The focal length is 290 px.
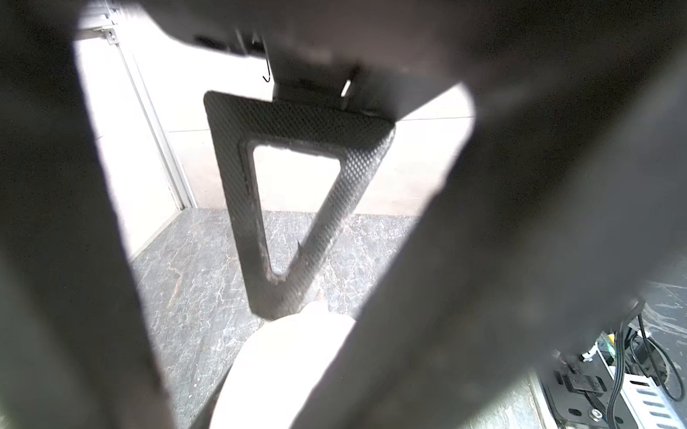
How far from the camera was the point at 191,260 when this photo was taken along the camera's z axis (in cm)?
57.8

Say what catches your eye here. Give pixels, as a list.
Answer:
- case (271, 396)

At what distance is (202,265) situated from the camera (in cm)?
56.4

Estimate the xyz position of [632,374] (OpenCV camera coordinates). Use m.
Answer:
(0.332, 0.175, 0.377)

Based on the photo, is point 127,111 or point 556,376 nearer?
point 556,376

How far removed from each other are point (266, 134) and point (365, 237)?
52.2cm

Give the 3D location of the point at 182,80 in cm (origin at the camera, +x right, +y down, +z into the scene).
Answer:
(-36.3, -28.1, 61.9)

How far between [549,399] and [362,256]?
12.10 inches

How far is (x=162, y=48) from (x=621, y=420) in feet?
2.943

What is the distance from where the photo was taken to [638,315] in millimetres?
379

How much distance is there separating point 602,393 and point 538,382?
57mm

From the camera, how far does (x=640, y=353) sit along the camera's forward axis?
1.287 ft

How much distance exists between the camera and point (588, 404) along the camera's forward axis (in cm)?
34.9

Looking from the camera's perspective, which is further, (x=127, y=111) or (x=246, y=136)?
(x=127, y=111)

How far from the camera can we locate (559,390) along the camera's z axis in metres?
0.361

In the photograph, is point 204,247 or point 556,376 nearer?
point 556,376

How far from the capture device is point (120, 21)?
560 mm

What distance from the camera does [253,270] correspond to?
0.101m
